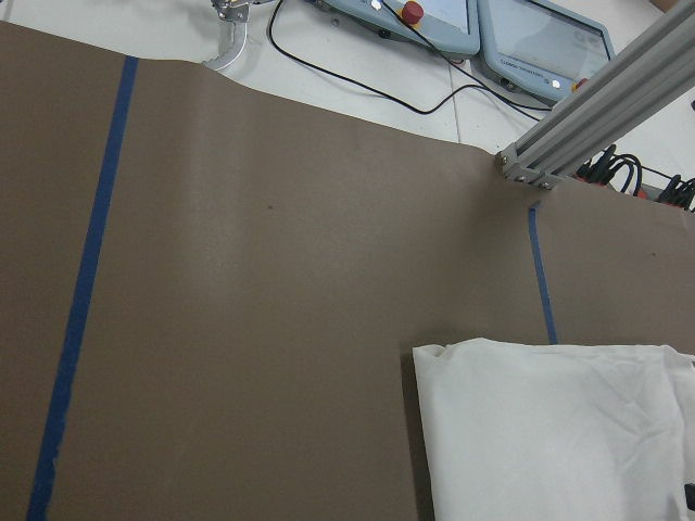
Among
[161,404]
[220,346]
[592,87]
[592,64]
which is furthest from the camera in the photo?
[592,64]

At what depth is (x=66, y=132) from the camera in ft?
1.191

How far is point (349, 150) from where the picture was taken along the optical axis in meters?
0.465

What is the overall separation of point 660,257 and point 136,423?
0.588m

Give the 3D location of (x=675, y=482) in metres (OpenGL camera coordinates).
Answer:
(0.304, -0.203, -0.465)

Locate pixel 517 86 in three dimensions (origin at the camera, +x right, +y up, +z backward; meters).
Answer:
(0.263, 0.275, -0.783)

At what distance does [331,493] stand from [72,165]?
0.290 metres

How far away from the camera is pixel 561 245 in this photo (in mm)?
535

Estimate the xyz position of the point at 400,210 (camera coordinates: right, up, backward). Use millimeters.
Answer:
(48, 49, -462)

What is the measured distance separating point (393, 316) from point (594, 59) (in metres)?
0.732

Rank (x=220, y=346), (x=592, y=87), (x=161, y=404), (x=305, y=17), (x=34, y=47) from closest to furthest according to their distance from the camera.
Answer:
(x=161, y=404) < (x=220, y=346) < (x=34, y=47) < (x=592, y=87) < (x=305, y=17)

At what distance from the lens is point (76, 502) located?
0.925 ft

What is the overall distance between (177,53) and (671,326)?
62.8 centimetres

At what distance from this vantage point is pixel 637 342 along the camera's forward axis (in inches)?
20.71

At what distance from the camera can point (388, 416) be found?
15.00 inches

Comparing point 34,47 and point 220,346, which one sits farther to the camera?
point 34,47

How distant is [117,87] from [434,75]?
47.2cm

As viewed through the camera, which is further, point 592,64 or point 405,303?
point 592,64

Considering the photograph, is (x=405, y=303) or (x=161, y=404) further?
(x=405, y=303)

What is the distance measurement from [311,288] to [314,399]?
86 mm

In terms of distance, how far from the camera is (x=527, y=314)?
1.571ft

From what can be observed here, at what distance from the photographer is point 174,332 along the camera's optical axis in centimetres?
34.0

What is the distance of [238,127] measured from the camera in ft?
1.394
